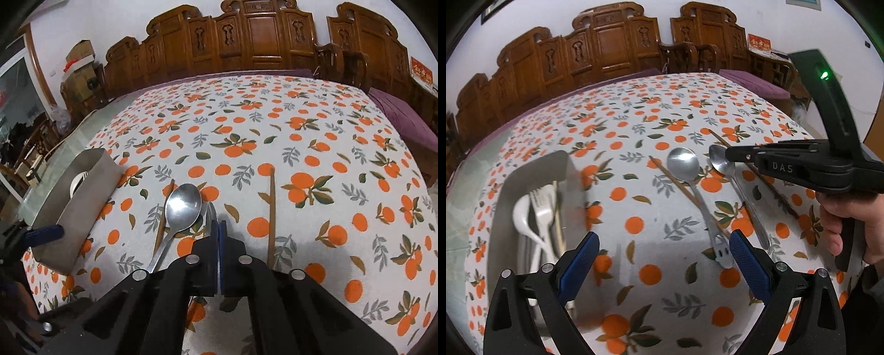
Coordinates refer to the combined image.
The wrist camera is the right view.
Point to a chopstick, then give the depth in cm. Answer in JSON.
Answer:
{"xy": [676, 182], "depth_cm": 21.1}

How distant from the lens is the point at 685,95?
1.311 feet

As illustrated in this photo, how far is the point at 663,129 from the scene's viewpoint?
28.9 cm

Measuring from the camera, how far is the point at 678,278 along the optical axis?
139 millimetres

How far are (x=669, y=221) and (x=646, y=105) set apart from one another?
296 millimetres

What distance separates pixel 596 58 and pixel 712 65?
0.802 meters

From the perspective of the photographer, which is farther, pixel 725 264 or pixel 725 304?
pixel 725 264

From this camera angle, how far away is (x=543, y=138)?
1.039 feet

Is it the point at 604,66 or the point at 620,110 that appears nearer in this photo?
the point at 620,110

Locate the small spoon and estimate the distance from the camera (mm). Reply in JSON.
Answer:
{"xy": [721, 159], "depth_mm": 206}

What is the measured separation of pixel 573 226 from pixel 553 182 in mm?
119

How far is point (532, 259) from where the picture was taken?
0.141 m

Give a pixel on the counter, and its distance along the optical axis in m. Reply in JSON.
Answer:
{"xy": [654, 245], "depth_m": 0.161}

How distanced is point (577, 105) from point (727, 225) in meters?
0.504

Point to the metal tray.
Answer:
(500, 216)

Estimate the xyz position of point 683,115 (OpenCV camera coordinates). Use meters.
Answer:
(0.040, -0.145, 0.322)

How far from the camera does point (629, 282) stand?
13.8 cm

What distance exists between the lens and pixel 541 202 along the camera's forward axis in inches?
6.75

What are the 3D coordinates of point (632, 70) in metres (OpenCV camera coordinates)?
(-0.226, -0.816, 0.978)

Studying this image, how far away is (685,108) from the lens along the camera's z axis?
34.4 centimetres
